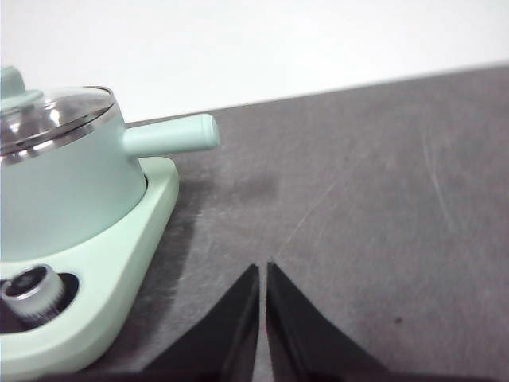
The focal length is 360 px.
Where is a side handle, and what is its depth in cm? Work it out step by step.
Pixel: (171, 134)
Edges: (122, 145), (218, 129)
Span in pixels = √((218 - 122)² + (145 - 129)²) = 97 px
Physical span ≈ 8.3 cm
Depth = focal length · physical span / span in pixels = 360 · 8.3 / 97 = 30.8 cm
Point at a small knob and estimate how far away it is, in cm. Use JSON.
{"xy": [13, 87], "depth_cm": 28.7}
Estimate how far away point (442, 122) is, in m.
0.48
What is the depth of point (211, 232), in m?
0.36
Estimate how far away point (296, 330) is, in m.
0.08
